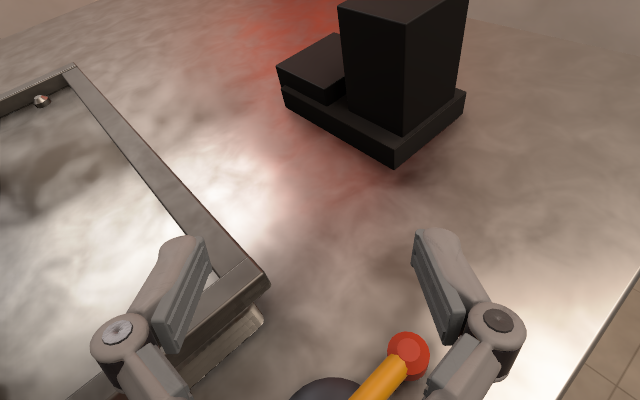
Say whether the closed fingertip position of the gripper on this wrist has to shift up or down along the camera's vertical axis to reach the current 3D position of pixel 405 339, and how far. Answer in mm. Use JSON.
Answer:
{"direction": "down", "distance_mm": 84}

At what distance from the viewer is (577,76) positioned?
0.475 metres

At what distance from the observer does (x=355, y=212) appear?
15.12 inches

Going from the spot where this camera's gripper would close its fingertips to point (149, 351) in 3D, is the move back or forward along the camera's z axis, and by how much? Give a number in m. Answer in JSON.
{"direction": "back", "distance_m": 0.040}

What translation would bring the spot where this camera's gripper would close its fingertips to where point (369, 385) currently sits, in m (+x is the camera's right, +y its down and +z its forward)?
(0.037, 0.109, 0.114)

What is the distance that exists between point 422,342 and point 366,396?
5.5 cm

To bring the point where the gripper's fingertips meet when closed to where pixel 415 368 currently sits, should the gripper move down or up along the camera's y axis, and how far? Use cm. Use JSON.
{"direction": "down", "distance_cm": 10.0}

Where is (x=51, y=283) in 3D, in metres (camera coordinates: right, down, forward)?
(-0.258, 0.080, 0.330)

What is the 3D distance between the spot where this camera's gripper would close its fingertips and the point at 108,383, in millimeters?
213

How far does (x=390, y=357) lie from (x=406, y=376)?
16 mm

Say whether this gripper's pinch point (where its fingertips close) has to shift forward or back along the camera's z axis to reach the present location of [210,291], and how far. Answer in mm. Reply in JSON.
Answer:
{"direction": "forward", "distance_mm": 149}

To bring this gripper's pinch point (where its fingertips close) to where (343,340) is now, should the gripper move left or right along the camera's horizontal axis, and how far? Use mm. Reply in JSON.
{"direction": "right", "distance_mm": 24}

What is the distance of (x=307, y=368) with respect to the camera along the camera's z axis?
0.941ft

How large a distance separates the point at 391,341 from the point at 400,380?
2.6 cm

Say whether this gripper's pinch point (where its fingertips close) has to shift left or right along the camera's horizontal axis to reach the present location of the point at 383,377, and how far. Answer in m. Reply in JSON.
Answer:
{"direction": "right", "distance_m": 0.047}

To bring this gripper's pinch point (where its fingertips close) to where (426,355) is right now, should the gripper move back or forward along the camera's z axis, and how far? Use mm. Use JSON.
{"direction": "forward", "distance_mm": 123}

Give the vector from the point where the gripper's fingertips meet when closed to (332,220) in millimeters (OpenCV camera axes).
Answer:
(17, 6, 263)

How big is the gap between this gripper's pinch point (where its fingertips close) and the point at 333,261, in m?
0.235

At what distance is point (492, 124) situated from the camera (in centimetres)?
44.1

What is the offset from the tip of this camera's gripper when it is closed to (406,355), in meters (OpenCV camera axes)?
(0.064, 0.092, 0.121)
